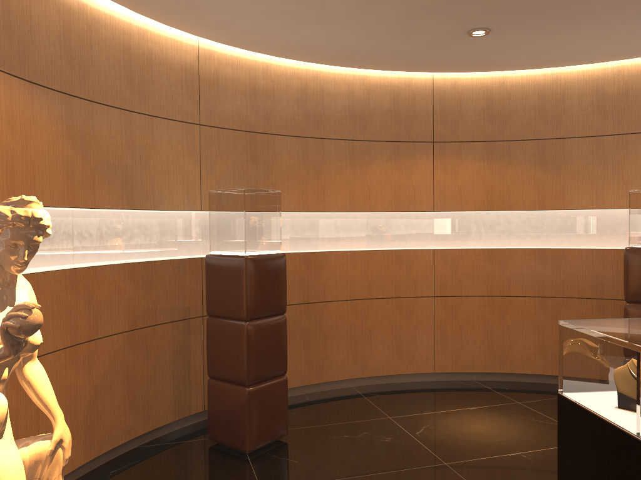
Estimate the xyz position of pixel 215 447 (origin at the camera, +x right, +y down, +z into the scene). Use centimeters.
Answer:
(-82, 161, 432)

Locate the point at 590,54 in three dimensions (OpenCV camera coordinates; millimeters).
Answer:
(2549, -1758, 5239)

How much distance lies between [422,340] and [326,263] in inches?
54.2

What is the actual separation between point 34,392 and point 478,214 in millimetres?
4838

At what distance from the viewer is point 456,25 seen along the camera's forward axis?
175 inches

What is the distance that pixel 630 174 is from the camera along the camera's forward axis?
5.53 m

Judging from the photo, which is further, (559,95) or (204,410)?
(559,95)

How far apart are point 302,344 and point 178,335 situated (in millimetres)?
1389

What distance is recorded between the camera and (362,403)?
17.5 ft

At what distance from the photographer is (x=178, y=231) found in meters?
4.62

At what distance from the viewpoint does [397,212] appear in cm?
591

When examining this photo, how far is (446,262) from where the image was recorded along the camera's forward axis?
19.6ft

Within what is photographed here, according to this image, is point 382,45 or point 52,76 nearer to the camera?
point 52,76

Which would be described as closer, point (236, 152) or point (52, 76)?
point (52, 76)

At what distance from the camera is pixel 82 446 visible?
3775 mm

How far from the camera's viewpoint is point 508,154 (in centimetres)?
591

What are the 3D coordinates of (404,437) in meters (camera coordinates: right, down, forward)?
(0.67, 1.59, 4.47)

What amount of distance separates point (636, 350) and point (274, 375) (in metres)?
2.71

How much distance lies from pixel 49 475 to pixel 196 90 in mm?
3416

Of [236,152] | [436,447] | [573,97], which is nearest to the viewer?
[436,447]

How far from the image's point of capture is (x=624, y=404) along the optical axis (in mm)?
2321

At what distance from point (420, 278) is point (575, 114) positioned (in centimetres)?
233

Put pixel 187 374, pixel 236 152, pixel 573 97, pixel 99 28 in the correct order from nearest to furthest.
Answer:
1. pixel 99 28
2. pixel 187 374
3. pixel 236 152
4. pixel 573 97
